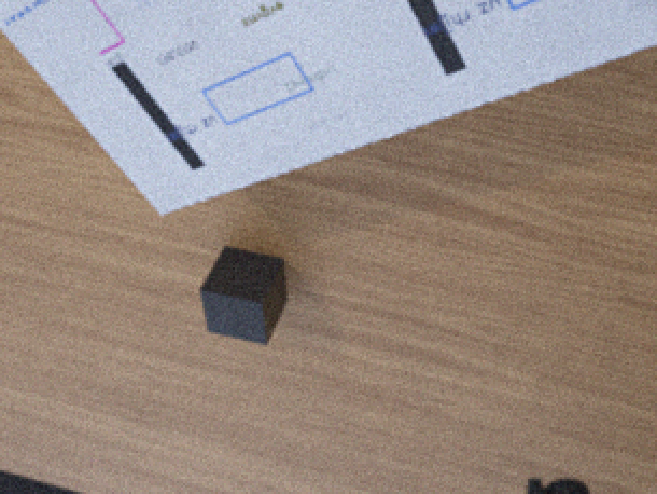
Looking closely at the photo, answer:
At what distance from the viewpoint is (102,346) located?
510 mm

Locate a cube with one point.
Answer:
(244, 294)

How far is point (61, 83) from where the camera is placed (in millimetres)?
305

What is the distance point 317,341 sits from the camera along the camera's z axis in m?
0.440

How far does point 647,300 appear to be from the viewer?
34.6cm

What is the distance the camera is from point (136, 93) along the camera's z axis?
0.297 metres

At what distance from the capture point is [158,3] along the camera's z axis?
268 millimetres
